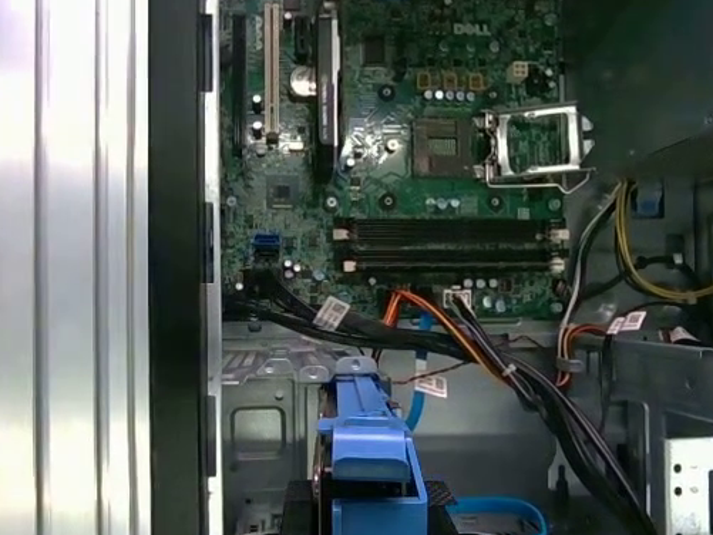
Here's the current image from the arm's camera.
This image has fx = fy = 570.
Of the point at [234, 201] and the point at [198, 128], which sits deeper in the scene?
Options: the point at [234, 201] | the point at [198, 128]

the point at [234, 201]

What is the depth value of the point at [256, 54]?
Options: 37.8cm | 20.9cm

37.8cm

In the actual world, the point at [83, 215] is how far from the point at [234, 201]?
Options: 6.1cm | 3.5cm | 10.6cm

10.6cm

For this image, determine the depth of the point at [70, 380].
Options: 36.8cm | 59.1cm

36.8cm

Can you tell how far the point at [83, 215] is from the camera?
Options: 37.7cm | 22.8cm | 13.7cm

37.7cm

